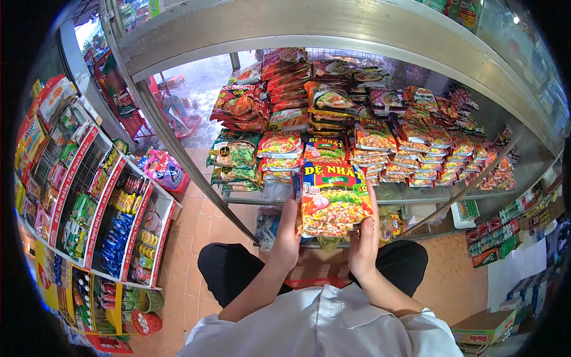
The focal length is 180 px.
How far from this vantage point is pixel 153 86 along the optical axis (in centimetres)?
136.9

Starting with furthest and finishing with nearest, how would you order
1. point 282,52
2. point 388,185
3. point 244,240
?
1. point 244,240
2. point 388,185
3. point 282,52

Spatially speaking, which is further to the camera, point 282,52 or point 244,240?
point 244,240

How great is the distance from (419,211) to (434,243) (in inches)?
16.41

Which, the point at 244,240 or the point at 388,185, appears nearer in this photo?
the point at 388,185

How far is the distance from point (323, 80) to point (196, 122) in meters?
1.89

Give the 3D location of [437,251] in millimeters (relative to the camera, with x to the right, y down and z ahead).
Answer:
(1107, 582, 1033)

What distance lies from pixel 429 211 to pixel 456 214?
0.50m

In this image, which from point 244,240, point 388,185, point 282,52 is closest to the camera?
point 282,52

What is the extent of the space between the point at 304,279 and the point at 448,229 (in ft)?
3.98

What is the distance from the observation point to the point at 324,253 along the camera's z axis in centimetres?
102.0

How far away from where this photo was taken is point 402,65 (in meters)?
0.99

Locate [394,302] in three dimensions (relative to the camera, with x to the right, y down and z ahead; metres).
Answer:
(0.196, 0.252, 0.267)

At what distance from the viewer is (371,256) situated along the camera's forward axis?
10.63 inches

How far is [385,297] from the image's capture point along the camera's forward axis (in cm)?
27.1

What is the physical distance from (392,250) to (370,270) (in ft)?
1.38

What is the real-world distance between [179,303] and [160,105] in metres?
1.79

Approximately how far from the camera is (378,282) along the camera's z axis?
28.3cm

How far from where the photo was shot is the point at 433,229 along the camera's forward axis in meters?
1.06

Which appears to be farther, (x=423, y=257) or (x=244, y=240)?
(x=244, y=240)

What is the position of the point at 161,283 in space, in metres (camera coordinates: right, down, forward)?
(-1.091, 0.856, 0.976)

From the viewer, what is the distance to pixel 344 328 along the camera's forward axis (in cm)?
24.7

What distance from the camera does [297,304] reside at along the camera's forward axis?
32.3 centimetres
